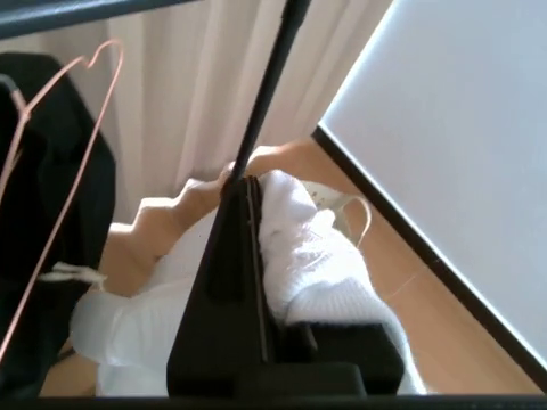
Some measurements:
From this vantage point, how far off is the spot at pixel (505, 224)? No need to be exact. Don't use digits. Five feet.
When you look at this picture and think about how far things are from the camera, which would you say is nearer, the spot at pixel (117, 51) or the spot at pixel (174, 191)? The spot at pixel (117, 51).
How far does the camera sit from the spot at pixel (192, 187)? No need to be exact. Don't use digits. Five feet.
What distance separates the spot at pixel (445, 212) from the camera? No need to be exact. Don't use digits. Five feet.
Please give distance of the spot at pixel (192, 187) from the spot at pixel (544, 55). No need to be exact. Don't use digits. Four feet.
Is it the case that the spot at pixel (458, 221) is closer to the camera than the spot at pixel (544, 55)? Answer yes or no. No.
